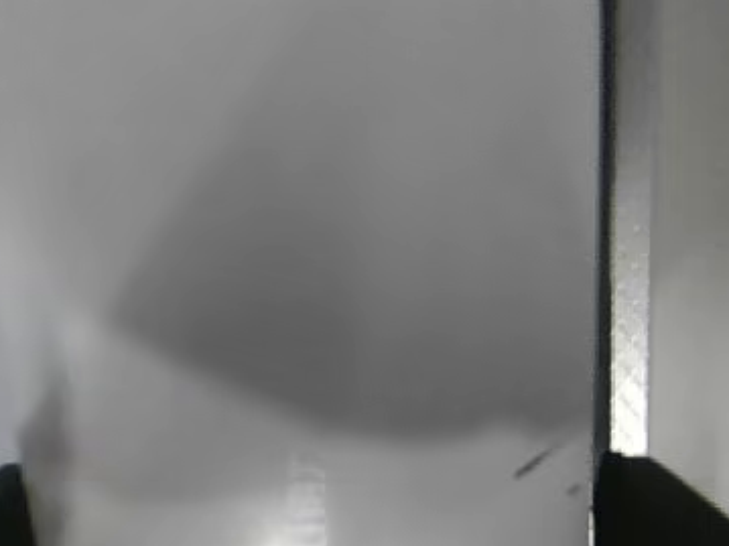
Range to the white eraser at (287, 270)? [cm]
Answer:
9.7
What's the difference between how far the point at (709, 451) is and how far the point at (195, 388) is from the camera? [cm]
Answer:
5.1
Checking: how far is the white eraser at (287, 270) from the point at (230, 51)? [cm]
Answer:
2.1
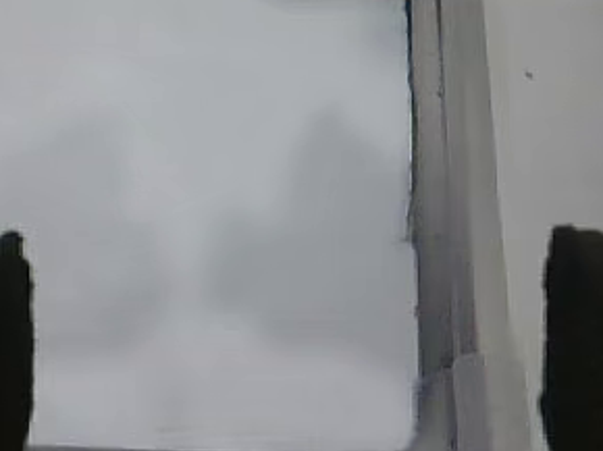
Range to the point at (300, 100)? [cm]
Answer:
35.1
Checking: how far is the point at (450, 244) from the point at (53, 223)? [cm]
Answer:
12.9
